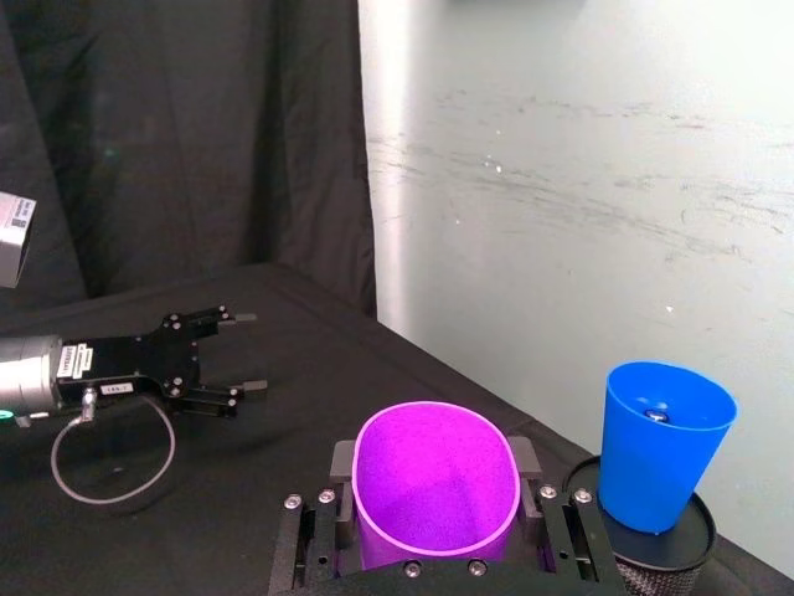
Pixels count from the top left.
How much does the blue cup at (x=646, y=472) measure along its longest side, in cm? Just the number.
9.4
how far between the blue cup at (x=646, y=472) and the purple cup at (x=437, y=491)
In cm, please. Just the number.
14.6
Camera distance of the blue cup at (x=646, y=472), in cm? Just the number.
25.4
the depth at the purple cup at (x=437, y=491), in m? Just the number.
0.169
